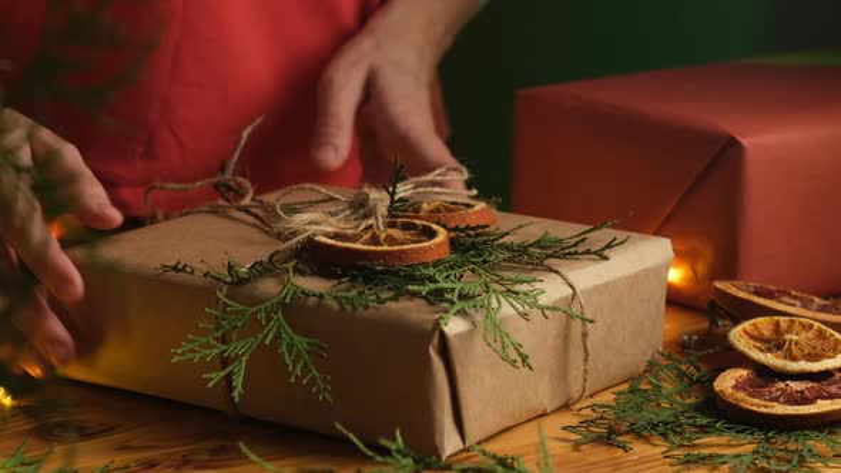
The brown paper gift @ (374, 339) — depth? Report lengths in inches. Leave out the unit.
31.7
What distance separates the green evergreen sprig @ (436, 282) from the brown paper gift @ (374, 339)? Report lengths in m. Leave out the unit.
0.042
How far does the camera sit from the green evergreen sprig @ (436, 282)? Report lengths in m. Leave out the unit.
0.827
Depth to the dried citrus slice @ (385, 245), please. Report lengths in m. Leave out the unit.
0.861
